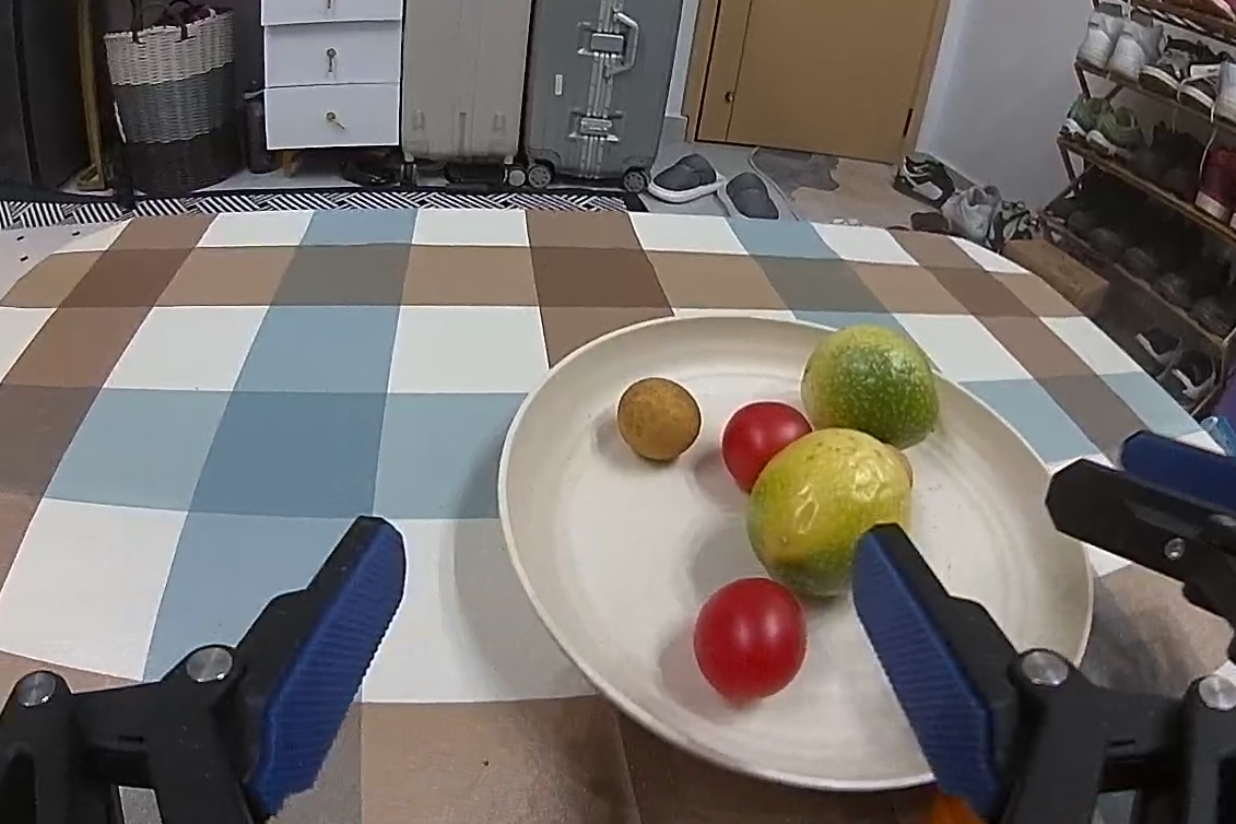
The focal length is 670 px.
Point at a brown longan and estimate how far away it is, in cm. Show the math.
Pixel: (658, 418)
Edge pixels: (627, 388), (688, 449)
Size in the image = sqrt((688 - 627)^2 + (449 - 388)^2) = 86 px
Real size: about 3.4 cm
Depth = focal length * real size / size in the image = 670 * 3.4 / 86 = 26.5 cm
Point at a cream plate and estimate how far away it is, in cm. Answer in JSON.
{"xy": [997, 568], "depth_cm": 23.6}
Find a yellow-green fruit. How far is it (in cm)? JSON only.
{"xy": [827, 510], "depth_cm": 19.6}
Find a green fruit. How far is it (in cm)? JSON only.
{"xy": [868, 385], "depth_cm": 26.2}
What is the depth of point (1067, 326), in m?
0.460
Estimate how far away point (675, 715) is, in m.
0.177
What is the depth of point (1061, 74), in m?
1.897
